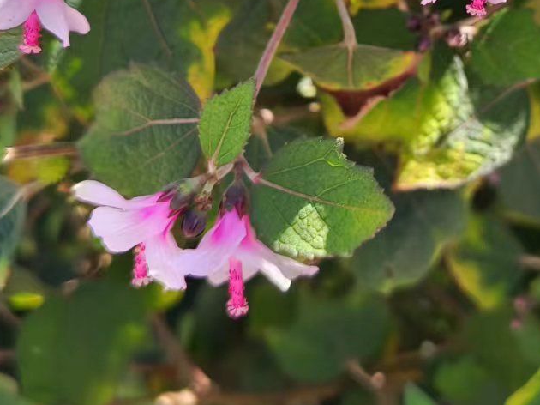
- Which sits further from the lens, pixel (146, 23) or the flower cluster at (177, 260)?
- Pixel (146, 23).
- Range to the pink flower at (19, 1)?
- Approximately 321 mm.
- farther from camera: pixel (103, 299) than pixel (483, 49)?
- Yes.
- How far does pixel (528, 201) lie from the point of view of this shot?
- Approximately 439 mm.
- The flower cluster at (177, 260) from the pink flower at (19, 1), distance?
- Approximately 65 mm.
